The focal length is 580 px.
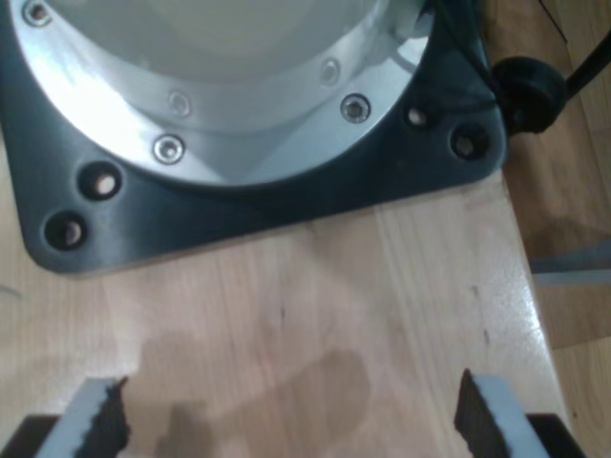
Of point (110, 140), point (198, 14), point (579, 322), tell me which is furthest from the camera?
point (579, 322)

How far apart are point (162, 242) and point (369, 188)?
6.5 centimetres

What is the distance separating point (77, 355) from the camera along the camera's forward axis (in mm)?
173

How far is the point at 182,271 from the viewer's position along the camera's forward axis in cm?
17.8

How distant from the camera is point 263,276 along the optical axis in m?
0.180

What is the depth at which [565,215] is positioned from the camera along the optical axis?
3.430 feet

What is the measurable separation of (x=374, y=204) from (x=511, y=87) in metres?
0.058

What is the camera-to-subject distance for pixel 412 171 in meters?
0.183

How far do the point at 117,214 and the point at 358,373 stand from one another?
87mm

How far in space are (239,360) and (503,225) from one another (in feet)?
0.307

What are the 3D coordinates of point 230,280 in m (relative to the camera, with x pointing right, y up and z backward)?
(-0.023, -0.014, -0.179)

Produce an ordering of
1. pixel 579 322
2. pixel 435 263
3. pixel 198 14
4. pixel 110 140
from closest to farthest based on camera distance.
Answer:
pixel 198 14
pixel 110 140
pixel 435 263
pixel 579 322

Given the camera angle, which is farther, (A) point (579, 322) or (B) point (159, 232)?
(A) point (579, 322)

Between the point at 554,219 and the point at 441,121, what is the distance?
0.945m

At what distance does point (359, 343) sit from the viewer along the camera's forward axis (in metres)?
0.180

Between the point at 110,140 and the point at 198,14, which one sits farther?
the point at 110,140

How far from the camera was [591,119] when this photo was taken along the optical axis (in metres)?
1.064

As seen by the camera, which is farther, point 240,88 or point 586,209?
point 586,209

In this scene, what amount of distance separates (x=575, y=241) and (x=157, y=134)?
40.16 inches

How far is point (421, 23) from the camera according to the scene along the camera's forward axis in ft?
0.568

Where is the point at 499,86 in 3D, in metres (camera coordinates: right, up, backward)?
(0.060, 0.045, -0.181)

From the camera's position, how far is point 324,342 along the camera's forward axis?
0.179m

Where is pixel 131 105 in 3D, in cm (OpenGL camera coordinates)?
(-4.9, 3.6, -16.4)
